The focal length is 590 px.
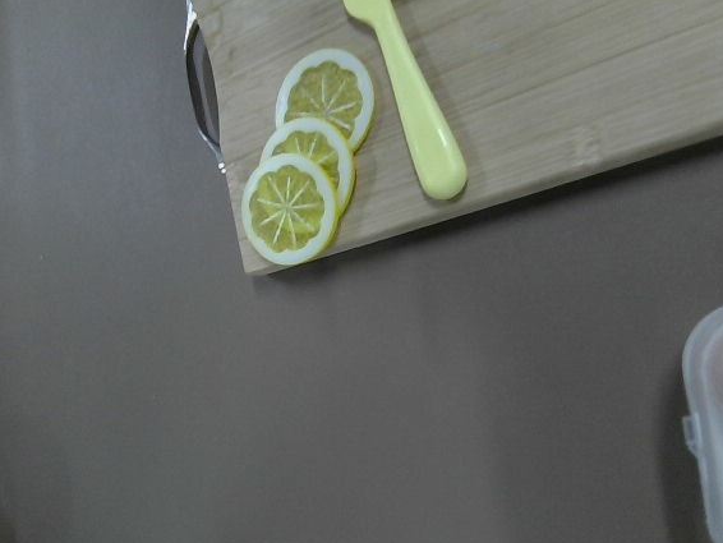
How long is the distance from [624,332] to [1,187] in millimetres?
450

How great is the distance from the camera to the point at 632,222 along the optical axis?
260mm

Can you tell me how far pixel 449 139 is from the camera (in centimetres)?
27.1

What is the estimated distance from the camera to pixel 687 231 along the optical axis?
0.25m

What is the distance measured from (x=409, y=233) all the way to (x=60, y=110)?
288mm

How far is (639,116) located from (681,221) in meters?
0.05

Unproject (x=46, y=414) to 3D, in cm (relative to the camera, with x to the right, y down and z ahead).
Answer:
(-23.2, 10.6, 42.9)

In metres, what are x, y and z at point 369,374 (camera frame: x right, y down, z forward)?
(0.004, 0.055, 0.315)

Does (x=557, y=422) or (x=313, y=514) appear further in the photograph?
(x=313, y=514)

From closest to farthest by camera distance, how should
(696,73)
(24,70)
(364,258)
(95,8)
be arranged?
1. (696,73)
2. (364,258)
3. (95,8)
4. (24,70)

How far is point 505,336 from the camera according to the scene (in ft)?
0.93

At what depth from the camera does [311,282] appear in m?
0.33

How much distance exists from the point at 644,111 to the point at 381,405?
0.606 ft

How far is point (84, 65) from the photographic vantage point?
0.41 meters

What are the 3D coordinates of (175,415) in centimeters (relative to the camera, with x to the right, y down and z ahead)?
(-11.9, 9.3, 37.5)

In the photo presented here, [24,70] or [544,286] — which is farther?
[24,70]

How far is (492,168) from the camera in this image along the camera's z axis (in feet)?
0.89

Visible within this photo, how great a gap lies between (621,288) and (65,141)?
379 millimetres

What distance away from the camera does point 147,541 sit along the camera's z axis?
1.259 ft

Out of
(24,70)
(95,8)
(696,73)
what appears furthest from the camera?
(24,70)

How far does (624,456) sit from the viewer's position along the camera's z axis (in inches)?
10.24

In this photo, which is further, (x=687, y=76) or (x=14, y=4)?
(x=14, y=4)

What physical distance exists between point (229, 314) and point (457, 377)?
0.14m
